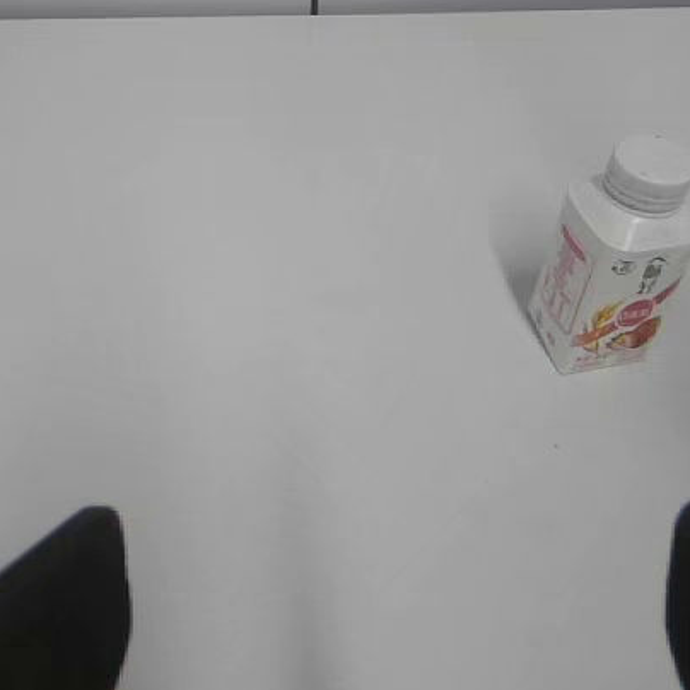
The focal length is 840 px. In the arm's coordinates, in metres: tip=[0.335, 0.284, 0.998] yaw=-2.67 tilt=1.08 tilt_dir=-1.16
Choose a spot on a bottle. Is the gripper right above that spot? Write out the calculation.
Bottle: at (613, 275)
Where the gripper would land: below the image
Offset right in the image ≈ 0.112 m
Offset up in the image ≈ 0.198 m
Image right, in the arm's axes = (cos(yaw), sin(yaw)) = (cos(-2.67), sin(-2.67)) = (-0.891, -0.454)
Image up, in the arm's axes = (-sin(yaw), cos(yaw)) = (0.454, -0.891)
Move = offset right * image right + offset up * image up = 0.112 * (-0.891, -0.454) + 0.198 * (0.454, -0.891) = (-0.010, -0.227) m
Target = tip + move = (0.335, 0.284) + (-0.010, -0.227) = (0.325, 0.057) m
Distance to move = sqrt((-0.010)^2 + (-0.227)^2) = 0.227 m
Lined up (within 0.02 m)? 0.227 >= 0.02, so no
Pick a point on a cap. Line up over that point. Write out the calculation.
Cap: at (646, 175)
Where the gripper would land: below the image
Offset right in the image ≈ 0.114 m
Offset up in the image ≈ 0.214 m
Image right, in the arm's axes = (cos(yaw), sin(yaw)) = (cos(-2.67), sin(-2.67)) = (-0.891, -0.454)
Image up, in the arm's axes = (-sin(yaw), cos(yaw)) = (0.454, -0.891)
Move = offset right * image right + offset up * image up = 0.114 * (-0.891, -0.454) + 0.214 * (0.454, -0.891) = (-0.004, -0.242) m
Target = tip + move = (0.335, 0.284) + (-0.004, -0.242) = (0.331, 0.042) m
Distance to move = sqrt((-0.004)^2 + (-0.242)^2) = 0.242 m
Already lined up (within 0.02 m)? 0.242 >= 0.02, so no
